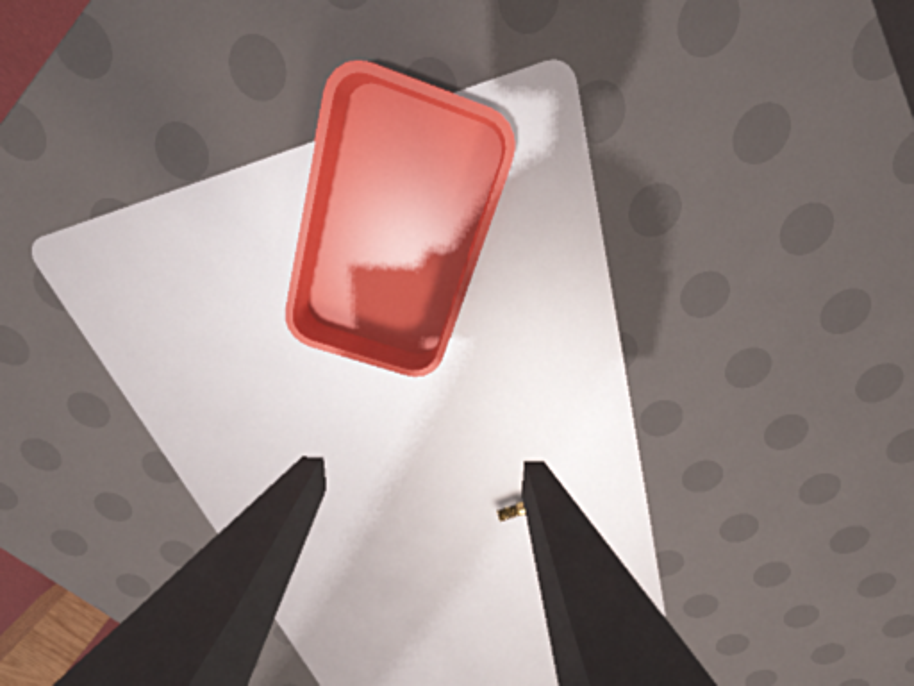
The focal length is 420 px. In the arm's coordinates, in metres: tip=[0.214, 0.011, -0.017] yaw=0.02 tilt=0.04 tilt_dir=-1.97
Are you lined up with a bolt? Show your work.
Bolt: at (511, 511)
Going straight down, the gripper lands at: (437, 375)
Offset right in the picture: about 0.045 m
Offset up in the picture: about -0.086 m
Picture right, in the arm's axes = (cos(yaw), sin(yaw)) = (cos(0.02), sin(0.02)) = (1.000, 0.020)
Picture up, in the arm's axes = (-sin(yaw), cos(yaw)) = (-0.020, 1.000)
Move = offset right * picture right + offset up * picture up = 0.045 * (1.000, 0.020) + (-0.086) * (-0.020, 1.000) = (0.047, -0.085) m
Target = tip + move = (0.214, 0.011) + (0.047, -0.085) = (0.261, -0.074) m
Distance to move = sqrt(0.047^2 + (-0.085)^2) = 0.097 m
Lined up (within 0.02 m)? 0.097 >= 0.02, so no
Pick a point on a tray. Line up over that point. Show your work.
Tray: at (393, 218)
Going straight down, the gripper lands at: (437, 375)
Offset right in the picture: about -0.020 m
Offset up in the picture: about 0.080 m
Picture right, in the arm's axes = (cos(yaw), sin(yaw)) = (cos(0.02), sin(0.02)) = (1.000, 0.020)
Picture up, in the arm's axes = (-sin(yaw), cos(yaw)) = (-0.020, 1.000)
Move = offset right * picture right + offset up * picture up = -0.020 * (1.000, 0.020) + 0.080 * (-0.020, 1.000) = (-0.022, 0.080) m
Target = tip + move = (0.214, 0.011) + (-0.022, 0.080) = (0.192, 0.091) m
Distance to move = sqrt((-0.022)^2 + 0.080^2) = 0.083 m
Already lined up (within 0.02 m)? 0.083 >= 0.02, so no
